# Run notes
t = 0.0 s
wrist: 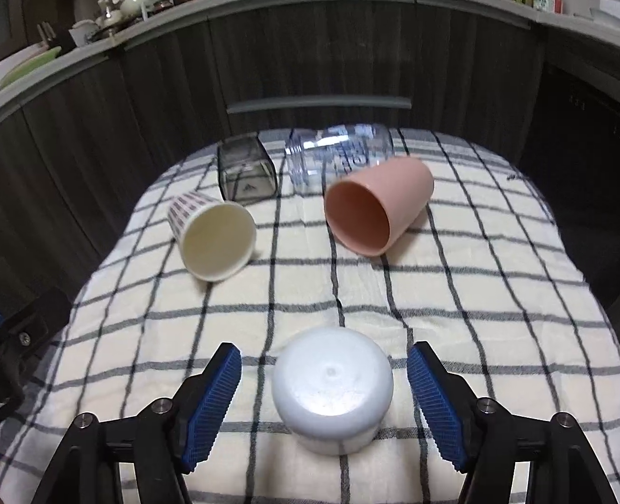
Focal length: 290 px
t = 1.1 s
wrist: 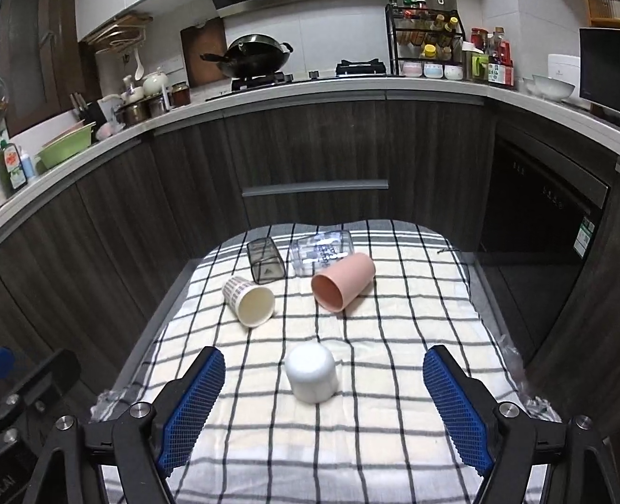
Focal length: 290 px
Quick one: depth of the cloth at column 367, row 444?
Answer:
Roughly 0.297 metres.
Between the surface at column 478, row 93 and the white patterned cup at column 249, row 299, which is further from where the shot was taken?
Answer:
The surface at column 478, row 93.
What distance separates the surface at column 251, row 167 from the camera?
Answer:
Roughly 1.113 metres.
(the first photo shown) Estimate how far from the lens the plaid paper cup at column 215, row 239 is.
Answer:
Roughly 0.247 metres.
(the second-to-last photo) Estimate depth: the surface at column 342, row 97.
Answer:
Roughly 0.804 metres.
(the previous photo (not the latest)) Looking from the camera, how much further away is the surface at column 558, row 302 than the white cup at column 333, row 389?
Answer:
Roughly 0.081 metres.
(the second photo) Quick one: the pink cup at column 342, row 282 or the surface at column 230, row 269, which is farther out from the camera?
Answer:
The surface at column 230, row 269.
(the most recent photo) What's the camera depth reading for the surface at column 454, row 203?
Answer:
Roughly 1.065 metres.
